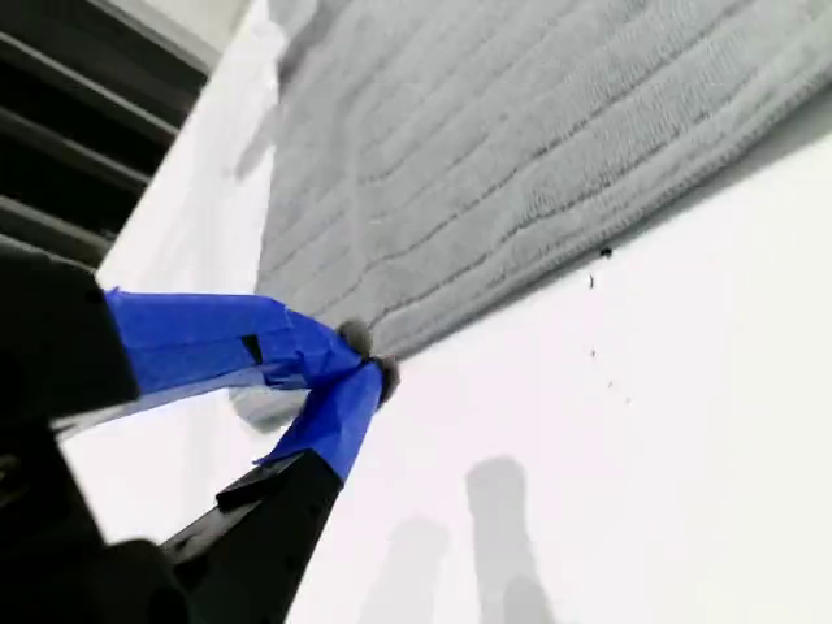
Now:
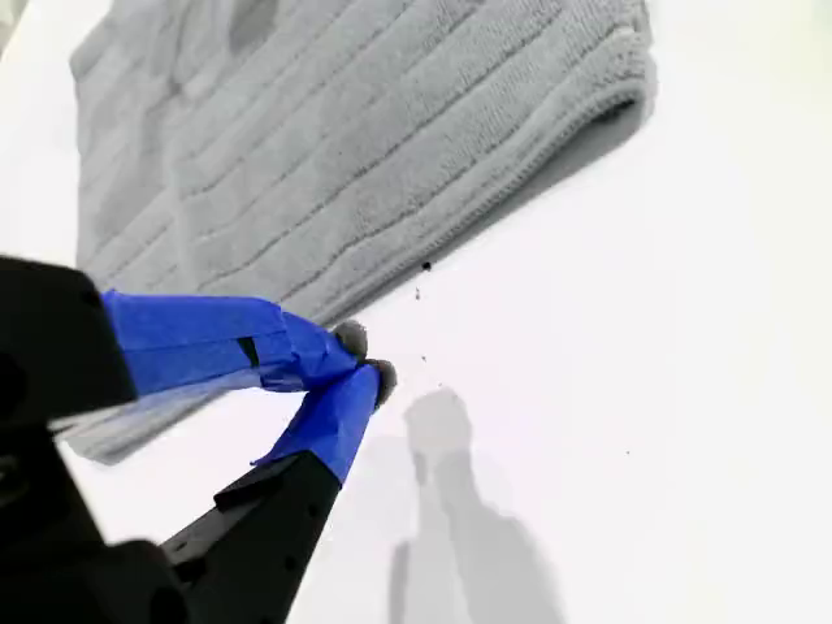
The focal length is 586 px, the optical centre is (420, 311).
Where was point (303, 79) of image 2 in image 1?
[488, 62]
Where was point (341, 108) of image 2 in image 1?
[525, 87]
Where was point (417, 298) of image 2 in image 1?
[591, 286]
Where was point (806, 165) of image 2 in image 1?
out of view
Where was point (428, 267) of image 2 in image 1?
[607, 252]
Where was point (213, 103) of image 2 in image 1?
[398, 93]
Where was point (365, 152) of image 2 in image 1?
[548, 130]
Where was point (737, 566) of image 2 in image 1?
out of view
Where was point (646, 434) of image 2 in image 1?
out of view
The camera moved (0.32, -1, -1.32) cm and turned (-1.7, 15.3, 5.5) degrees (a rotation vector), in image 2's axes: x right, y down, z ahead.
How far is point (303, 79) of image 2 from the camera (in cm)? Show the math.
Match in image 1: (488, 62)
Lens distortion: small
Without the rotation = (488, 62) rotated by (1.7, -15.3, -5.5) degrees = (305, 41)
Disparity in y = 41 - 79 = -38 px
Pixels from centre = 41 - 311 = -270 px
Depth = (focal length * move down - pixels from centre * move ahead) / disparity = (586 * (-1) - (-270) * (-1.32)) / (-38) = (-586 - 356.4) / (-38) = -942.4 / (-38) = 24.8 cm
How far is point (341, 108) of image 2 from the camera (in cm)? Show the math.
Match in image 1: (525, 87)
Lens distortion: small
Without the rotation = (525, 87) rotated by (1.7, -15.3, -5.5) degrees = (345, 67)
Disparity in y = 67 - 108 = -41 px
Pixels from centre = 67 - 311 = -244 px
Depth = (focal length * move down - pixels from centre * move ahead) / disparity = (586 * (-1) - (-244) * (-1.32)) / (-41) = (-586 - 322.08) / (-41) = -908.08 / (-41) = 22.1 cm
